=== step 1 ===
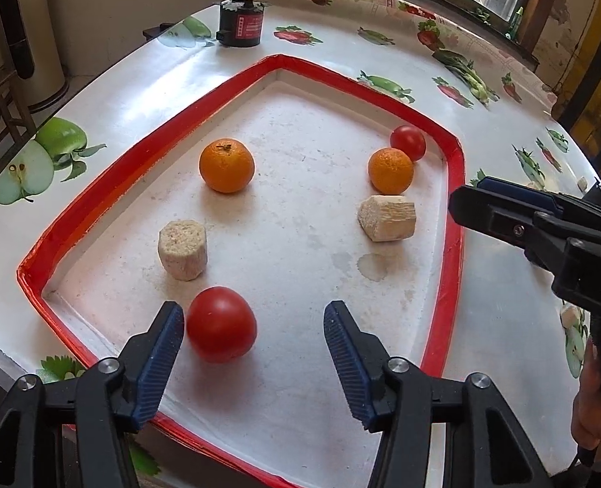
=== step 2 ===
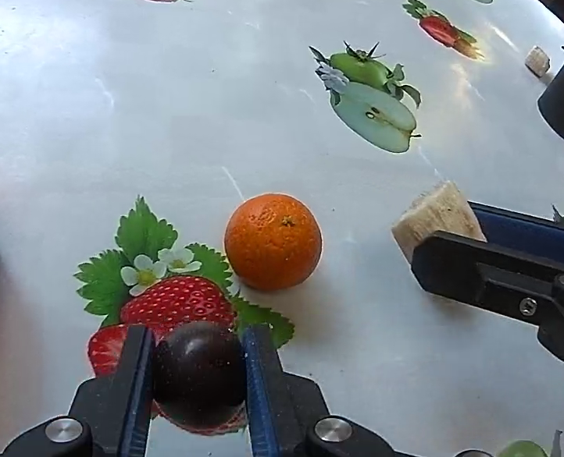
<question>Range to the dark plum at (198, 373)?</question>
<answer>107 millimeters or so.</answer>
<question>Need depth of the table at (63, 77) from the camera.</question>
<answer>Estimated at 215 millimeters.</answer>
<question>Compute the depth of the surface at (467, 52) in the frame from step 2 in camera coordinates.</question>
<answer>I'd estimate 387 millimeters.</answer>
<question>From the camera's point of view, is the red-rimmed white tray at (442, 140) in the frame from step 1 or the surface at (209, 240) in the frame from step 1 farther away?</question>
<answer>The red-rimmed white tray at (442, 140) in the frame from step 1, by depth.</answer>
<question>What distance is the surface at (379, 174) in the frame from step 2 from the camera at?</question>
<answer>Estimated at 248 millimeters.</answer>
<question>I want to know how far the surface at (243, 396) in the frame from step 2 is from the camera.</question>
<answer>Estimated at 112 millimeters.</answer>
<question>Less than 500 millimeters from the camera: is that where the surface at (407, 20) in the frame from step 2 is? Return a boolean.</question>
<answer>True</answer>
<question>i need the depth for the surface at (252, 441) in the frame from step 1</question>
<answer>Depth: 114 millimeters.</answer>
